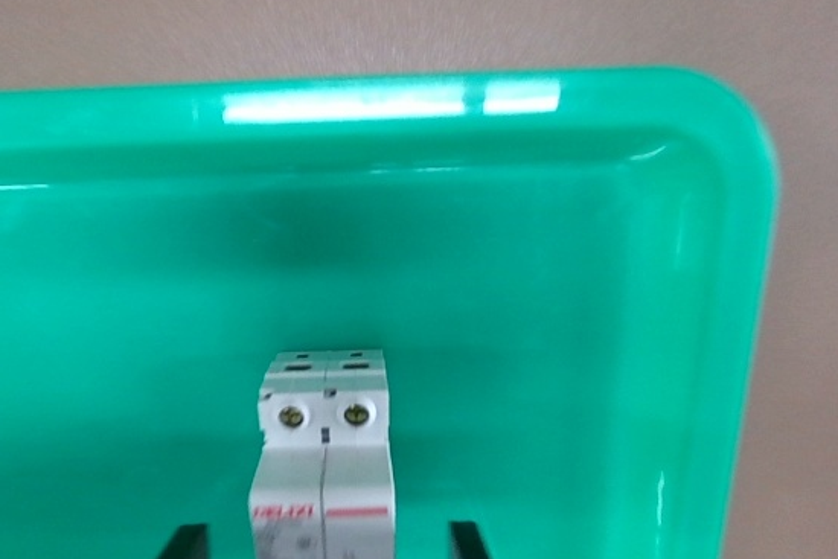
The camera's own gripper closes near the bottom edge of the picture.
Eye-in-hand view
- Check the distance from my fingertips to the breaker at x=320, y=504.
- Around 2.5 cm.
